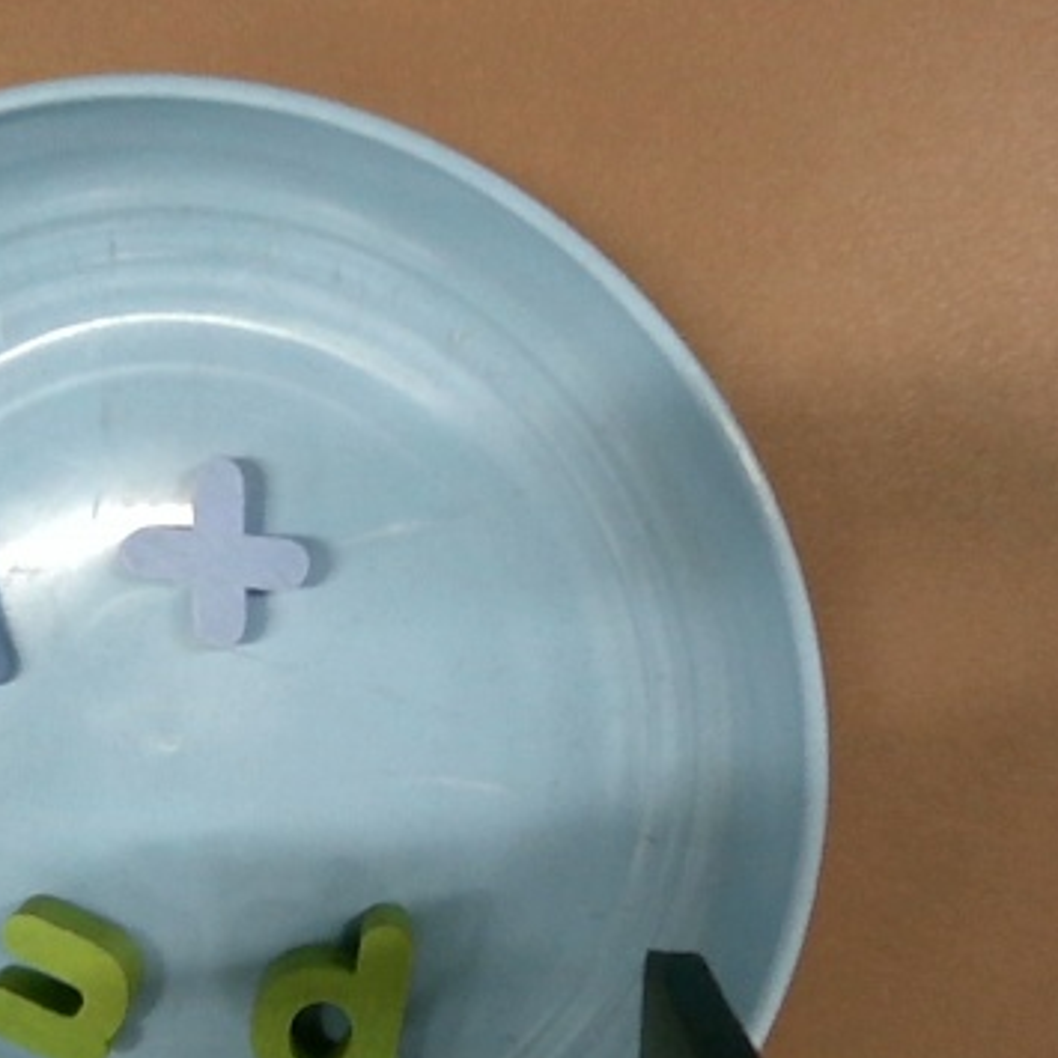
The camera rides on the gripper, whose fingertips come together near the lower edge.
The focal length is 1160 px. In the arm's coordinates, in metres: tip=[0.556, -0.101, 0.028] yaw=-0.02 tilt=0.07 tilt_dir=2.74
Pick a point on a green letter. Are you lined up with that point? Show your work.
Green letter: at (326, 1020)
Going straight down, the gripper lands at: (319, 950)
Offset right in the picture ≈ 0.000 m
Offset up in the picture ≈ -0.014 m
Picture right, in the arm's axes = (cos(yaw), sin(yaw)) = (cos(-0.02), sin(-0.02)) = (1.000, -0.020)
Picture up, in the arm's axes = (-sin(yaw), cos(yaw)) = (0.020, 1.000)
Move = offset right · picture right + offset up · picture up = 0.000 · (1.000, -0.020) + (-0.014) · (0.020, 1.000) = (0.000, -0.014) m
New position = tip + move = (0.556, -0.101) + (0.000, -0.014) = (0.556, -0.115) m
Distance to move = √(0.000² + (-0.014)²) = 0.014 m
Lined up (within 0.02 m)? 0.014 < 0.02, so yes
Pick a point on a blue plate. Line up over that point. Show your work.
Blue plate: at (526, 716)
Going straight down, the gripper lands at: (319, 950)
Offset right in the picture ≈ 0.034 m
Offset up in the picture ≈ 0.038 m
Picture right, in the arm's axes = (cos(yaw), sin(yaw)) = (cos(-0.02), sin(-0.02)) = (1.000, -0.020)
Picture up, in the arm's axes = (-sin(yaw), cos(yaw)) = (0.020, 1.000)
Move = offset right · picture right + offset up · picture up = 0.034 · (1.000, -0.020) + 0.038 · (0.020, 1.000) = (0.035, 0.037) m
New position = tip + move = (0.556, -0.101) + (0.035, 0.037) = (0.591, -0.064) m
Distance to move = √(0.035² + 0.037²) = 0.051 m
Lined up already (within 0.02 m)? 0.051 ≥ 0.02, so no
